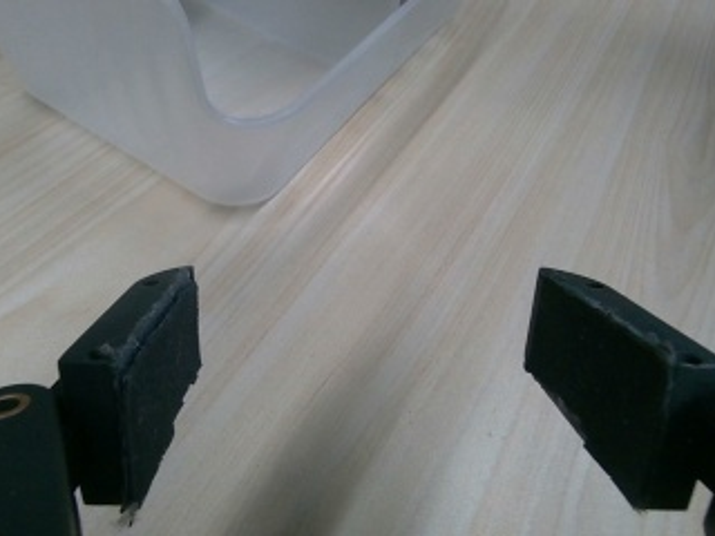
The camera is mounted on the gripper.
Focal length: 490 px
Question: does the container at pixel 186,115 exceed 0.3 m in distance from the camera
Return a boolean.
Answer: false

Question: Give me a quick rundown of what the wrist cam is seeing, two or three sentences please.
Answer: Two black gripper fingers are spread apart at the left and right edges, with nothing between them but a pale wood-grain surface. A translucent whitish plastic bin with a scooped-out side sits at the upper left, partly cut off by the frame.

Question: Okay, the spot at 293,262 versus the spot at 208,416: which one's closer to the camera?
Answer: the spot at 208,416

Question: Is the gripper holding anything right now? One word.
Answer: No

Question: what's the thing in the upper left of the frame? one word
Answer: Bin

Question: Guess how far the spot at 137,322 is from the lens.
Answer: 0.070 m

